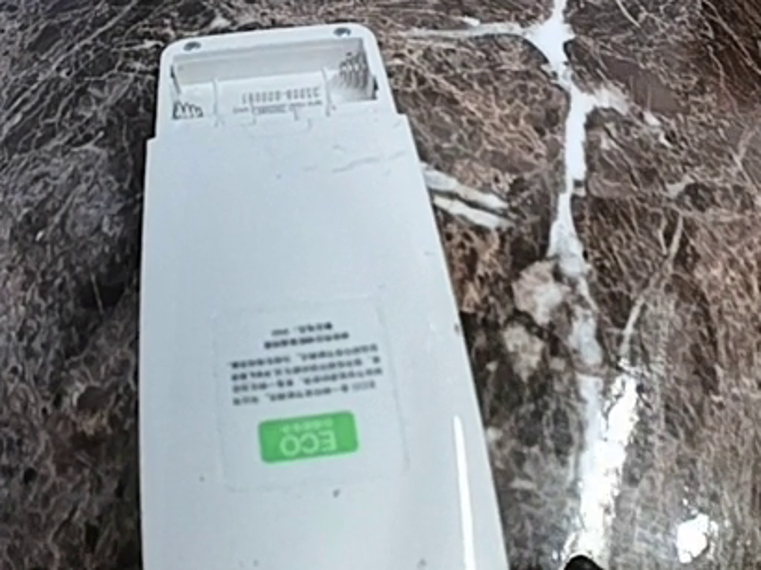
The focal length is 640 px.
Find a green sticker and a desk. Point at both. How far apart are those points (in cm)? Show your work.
Green sticker: pixel (307, 438), depth ~ 9.4 cm
Desk: pixel (683, 190), depth ~ 13.7 cm
Difference across the image ~ 10.4 cm
Depth difference = 13.7 - 9.4 = 4.3 cm
Total distance = sqrt(difference across the image**2 + depth difference**2) = sqrt(10.4**2 + 4.3**2) = 11.3 cm
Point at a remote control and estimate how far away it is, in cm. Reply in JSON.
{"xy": [307, 379], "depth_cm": 9.9}
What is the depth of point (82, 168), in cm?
14.6
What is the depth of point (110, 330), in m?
0.124
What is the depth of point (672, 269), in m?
0.126
